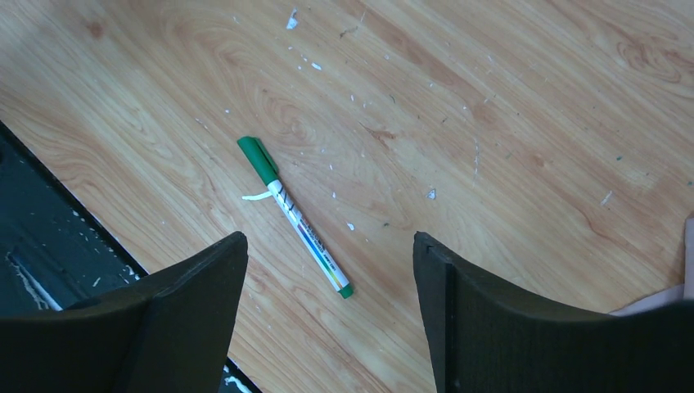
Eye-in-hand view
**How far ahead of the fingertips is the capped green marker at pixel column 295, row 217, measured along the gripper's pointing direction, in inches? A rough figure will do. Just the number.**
3

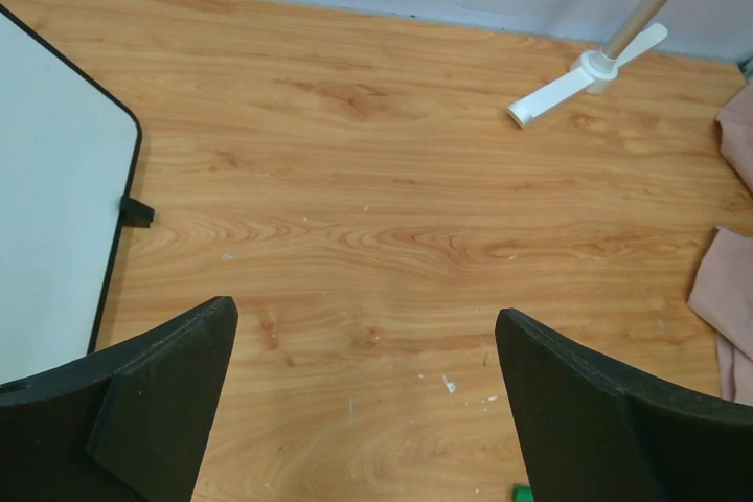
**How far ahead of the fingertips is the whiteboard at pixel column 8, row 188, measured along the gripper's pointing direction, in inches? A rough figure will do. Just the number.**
5

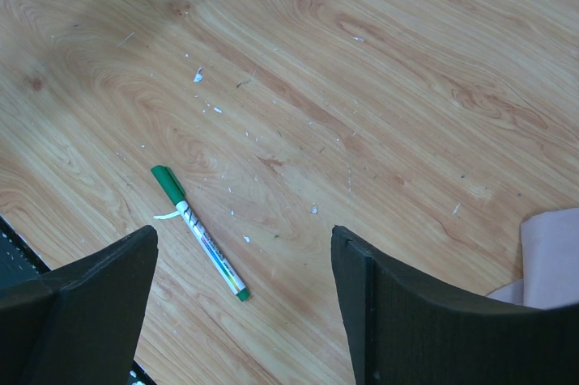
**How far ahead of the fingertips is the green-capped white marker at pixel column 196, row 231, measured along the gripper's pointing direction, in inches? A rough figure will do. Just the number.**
3

